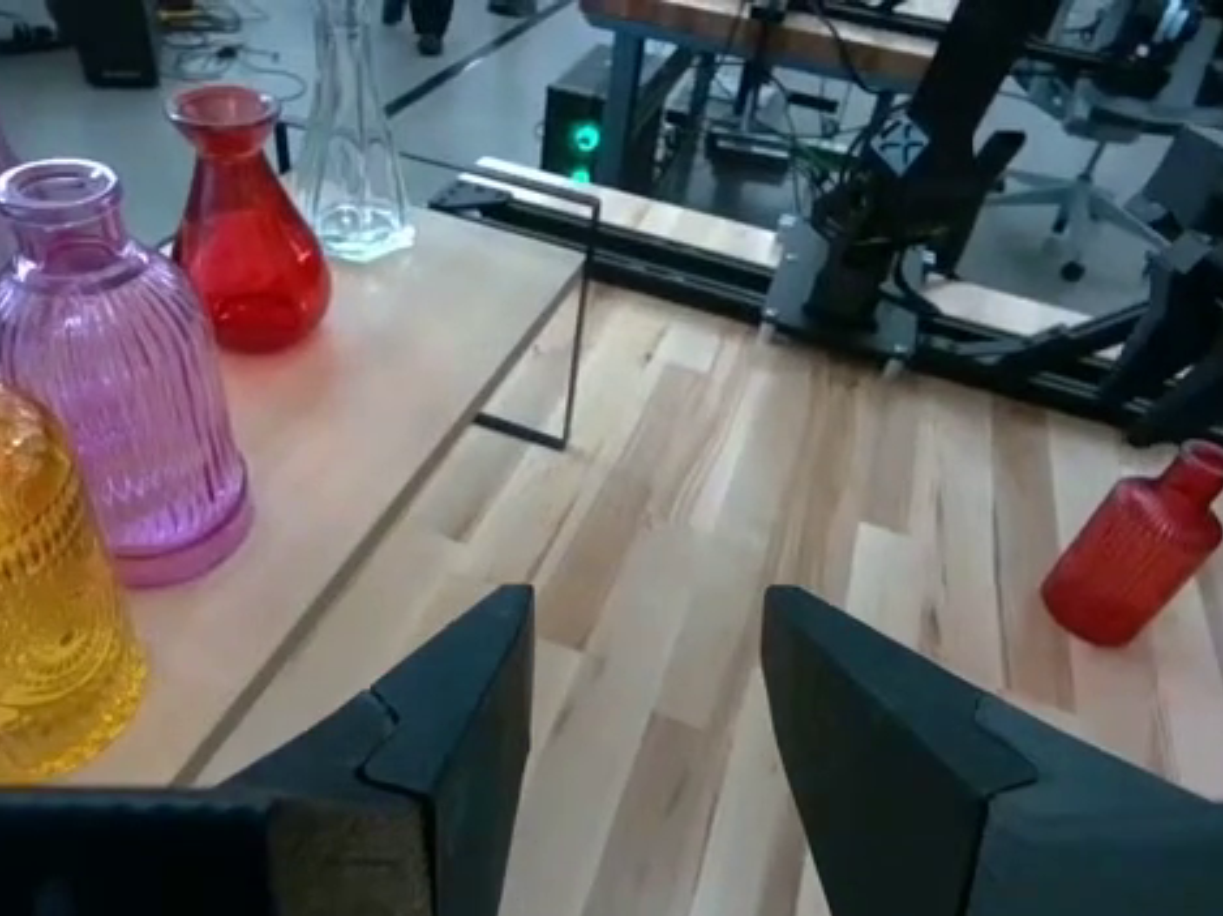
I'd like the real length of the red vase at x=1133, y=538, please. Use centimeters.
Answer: 13.1
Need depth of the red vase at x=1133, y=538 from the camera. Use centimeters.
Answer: 46.7
